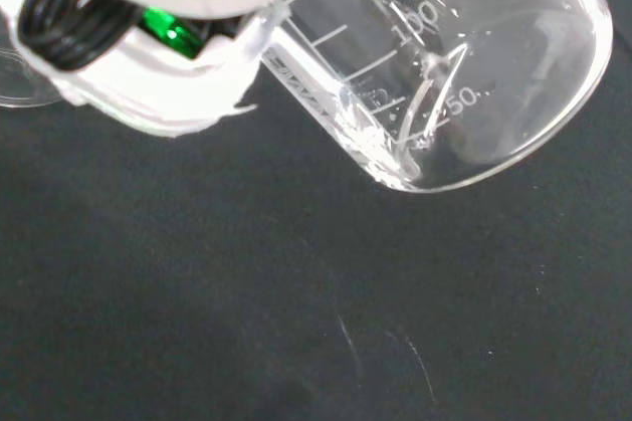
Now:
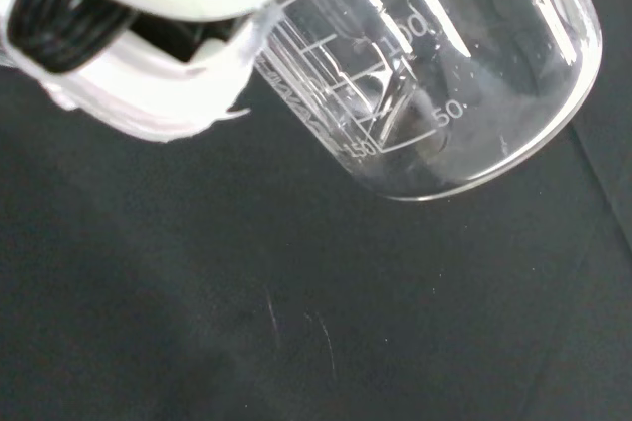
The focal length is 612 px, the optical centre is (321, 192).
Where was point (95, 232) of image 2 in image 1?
[133, 265]
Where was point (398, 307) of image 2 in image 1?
[498, 314]
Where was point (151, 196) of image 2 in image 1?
[189, 220]
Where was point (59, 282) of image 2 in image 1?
[100, 322]
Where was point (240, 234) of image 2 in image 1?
[295, 250]
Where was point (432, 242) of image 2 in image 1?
[525, 237]
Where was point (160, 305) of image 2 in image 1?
[215, 337]
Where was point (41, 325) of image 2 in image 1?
[85, 370]
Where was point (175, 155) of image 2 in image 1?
[209, 174]
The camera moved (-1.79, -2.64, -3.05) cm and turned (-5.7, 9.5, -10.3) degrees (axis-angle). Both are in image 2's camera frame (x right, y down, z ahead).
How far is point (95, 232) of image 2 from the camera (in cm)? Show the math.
In image 1: (133, 265)
Lens distortion: small
With the camera's turn undone = (133, 265) rotated by (5.7, -9.5, 10.3) degrees = (11, 160)
Parallax in x = 11 - 95 = -84 px
Pixels from centre = 11 - 321 = -310 px
Depth = (focal length × move right - pixels from centre × move ahead) / parallax = (612 × (-1.79) - (-310) × (-3.05)) / (-84) = (-1095.48 - 945.5) / (-84) = -2040.98 / (-84) = 24.3 cm
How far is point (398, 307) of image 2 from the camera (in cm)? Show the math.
In image 1: (498, 314)
Lens distortion: small
With the camera's turn undone = (498, 314) rotated by (5.7, -9.5, 10.3) degrees = (373, 269)
Parallax in y = 269 - 307 = -38 px
Pixels from centre = 269 - 192 = 77 px
Depth = (focal length × move down - pixels from centre × move ahead) / parallax = (612 × (-2.64) - 77 × (-3.05)) / (-38) = (-1615.68 - (-234.85)) / (-38) = -1380.83 / (-38) = 36.3 cm
